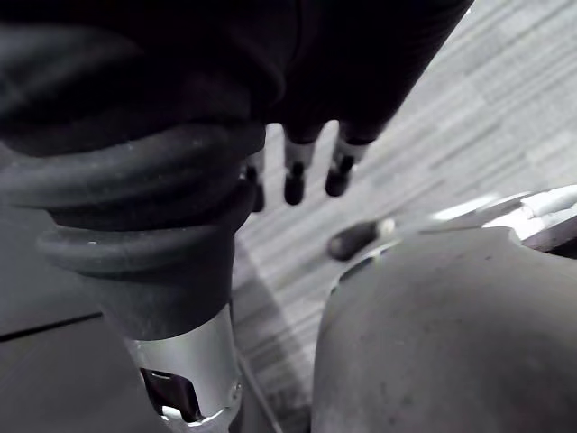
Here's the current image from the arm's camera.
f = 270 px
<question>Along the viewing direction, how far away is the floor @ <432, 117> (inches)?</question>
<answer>About 21 inches.</answer>
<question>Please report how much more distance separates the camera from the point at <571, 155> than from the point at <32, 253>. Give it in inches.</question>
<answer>About 8 inches.</answer>
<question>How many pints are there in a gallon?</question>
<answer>8 pints</answer>
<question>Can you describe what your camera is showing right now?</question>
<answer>A close-up of dark, ridged robot parts with a silvery section below, black-tipped fingers near the top, and a large smooth grey shape at the lower right, over a grey streaked floor.</answer>
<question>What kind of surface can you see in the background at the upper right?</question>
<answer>A grey, streaky-patterned floor</answer>
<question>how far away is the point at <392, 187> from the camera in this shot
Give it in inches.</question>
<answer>About 22 inches.</answer>
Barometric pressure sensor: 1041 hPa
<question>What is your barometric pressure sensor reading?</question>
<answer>1041 hPa</answer>
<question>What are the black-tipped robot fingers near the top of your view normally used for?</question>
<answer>They are normally used for gripping and handling objects.</answer>
